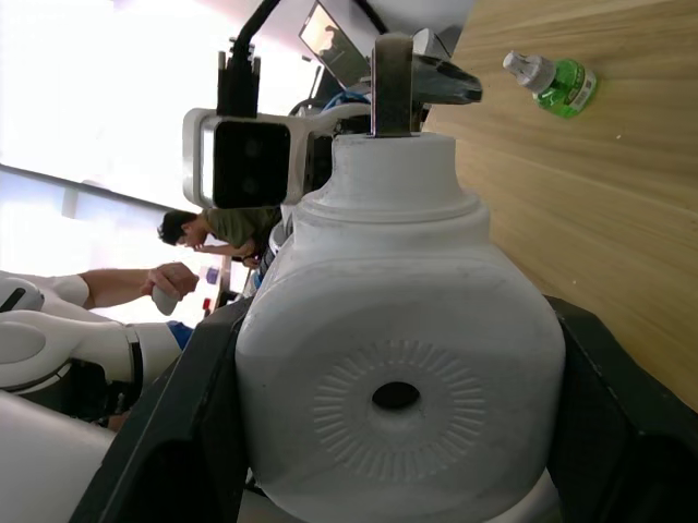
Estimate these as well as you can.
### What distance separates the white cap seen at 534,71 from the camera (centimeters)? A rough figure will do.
Roughly 34 centimeters from the viewpoint.

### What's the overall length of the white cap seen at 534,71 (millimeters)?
It measures roughly 45 millimeters.

